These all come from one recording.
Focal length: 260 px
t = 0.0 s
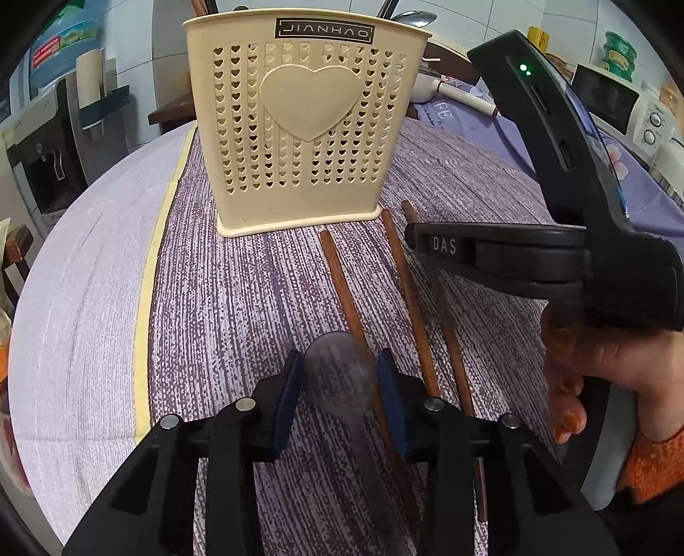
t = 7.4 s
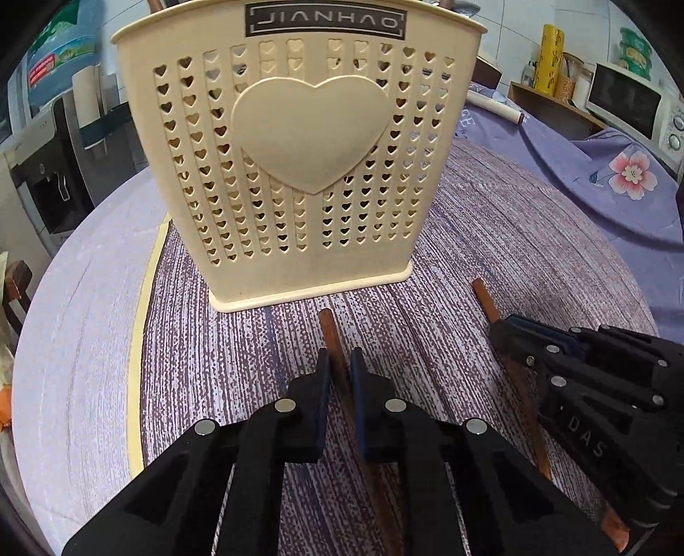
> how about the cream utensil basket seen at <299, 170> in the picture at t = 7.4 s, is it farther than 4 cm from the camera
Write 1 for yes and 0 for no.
1
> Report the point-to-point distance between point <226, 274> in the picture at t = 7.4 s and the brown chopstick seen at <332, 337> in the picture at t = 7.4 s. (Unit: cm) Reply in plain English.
Taking depth into account, point <226, 274> in the picture at t = 7.4 s and the brown chopstick seen at <332, 337> in the picture at t = 7.4 s are 6.5 cm apart.
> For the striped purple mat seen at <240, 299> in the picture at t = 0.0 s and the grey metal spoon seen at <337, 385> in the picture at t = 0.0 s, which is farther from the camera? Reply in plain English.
Of the striped purple mat seen at <240, 299> in the picture at t = 0.0 s and the grey metal spoon seen at <337, 385> in the picture at t = 0.0 s, the more remote from the camera is the striped purple mat.
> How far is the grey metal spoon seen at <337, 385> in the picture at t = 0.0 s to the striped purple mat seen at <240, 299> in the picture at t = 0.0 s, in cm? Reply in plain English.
The grey metal spoon seen at <337, 385> in the picture at t = 0.0 s and the striped purple mat seen at <240, 299> in the picture at t = 0.0 s sit about 7.7 cm from each other.
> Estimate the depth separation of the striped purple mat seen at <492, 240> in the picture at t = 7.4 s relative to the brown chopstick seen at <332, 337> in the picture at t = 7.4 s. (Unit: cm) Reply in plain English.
Taking the brown chopstick seen at <332, 337> in the picture at t = 7.4 s as the reference, the striped purple mat seen at <492, 240> in the picture at t = 7.4 s is farther away by 6.7 cm.
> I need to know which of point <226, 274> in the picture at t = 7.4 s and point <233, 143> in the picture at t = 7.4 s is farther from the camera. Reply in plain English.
Looking at point <226, 274> in the picture at t = 7.4 s and point <233, 143> in the picture at t = 7.4 s, the one further back is point <226, 274> in the picture at t = 7.4 s.
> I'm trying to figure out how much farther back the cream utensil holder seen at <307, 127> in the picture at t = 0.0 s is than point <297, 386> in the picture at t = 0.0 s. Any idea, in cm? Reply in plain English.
Seen from the camera, the cream utensil holder seen at <307, 127> in the picture at t = 0.0 s lies further off than point <297, 386> in the picture at t = 0.0 s by about 3.1 cm.
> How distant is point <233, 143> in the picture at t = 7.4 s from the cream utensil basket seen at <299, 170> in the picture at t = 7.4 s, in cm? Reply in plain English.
The straight-line distance between the cream utensil basket seen at <299, 170> in the picture at t = 7.4 s and point <233, 143> in the picture at t = 7.4 s is 2.8 cm.
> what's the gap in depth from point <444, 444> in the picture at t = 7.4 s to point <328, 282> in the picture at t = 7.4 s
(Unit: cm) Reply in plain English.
Point <328, 282> in the picture at t = 7.4 s sits deeper in the scene than point <444, 444> in the picture at t = 7.4 s, by 9.0 cm.
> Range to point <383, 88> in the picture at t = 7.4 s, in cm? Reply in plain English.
The picture puts point <383, 88> in the picture at t = 7.4 s at a depth of 7.3 cm.
